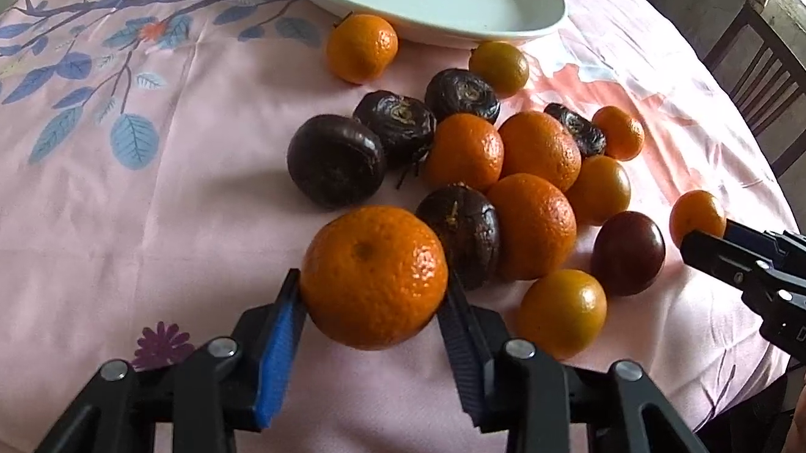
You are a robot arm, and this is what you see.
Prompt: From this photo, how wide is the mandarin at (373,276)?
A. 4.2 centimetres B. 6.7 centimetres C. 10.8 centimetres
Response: A. 4.2 centimetres

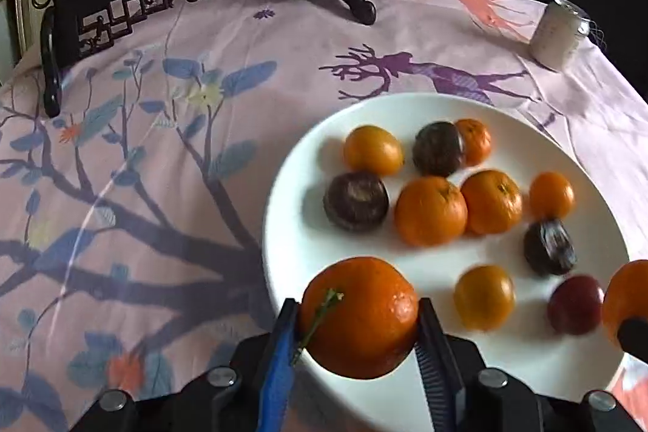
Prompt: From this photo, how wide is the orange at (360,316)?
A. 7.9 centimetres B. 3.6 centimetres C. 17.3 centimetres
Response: B. 3.6 centimetres

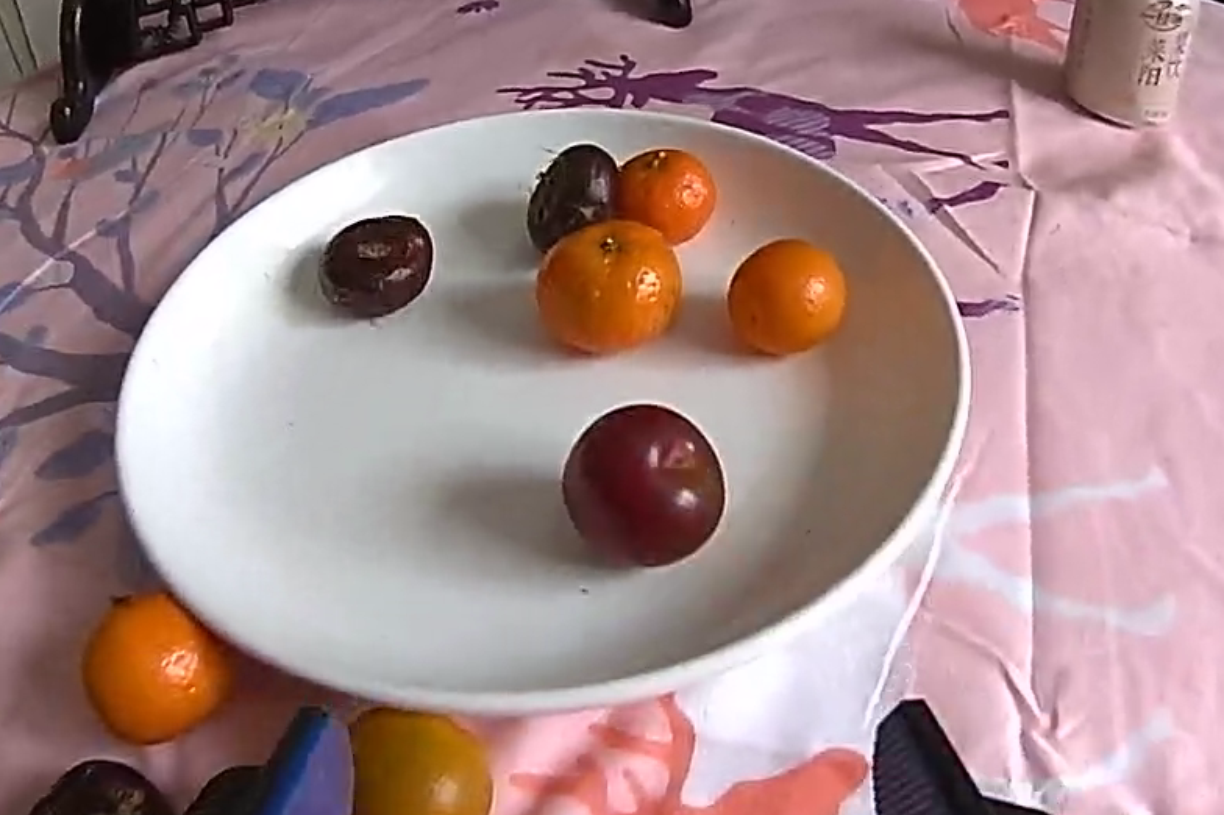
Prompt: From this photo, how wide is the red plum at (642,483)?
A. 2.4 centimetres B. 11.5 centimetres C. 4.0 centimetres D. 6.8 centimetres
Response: C. 4.0 centimetres

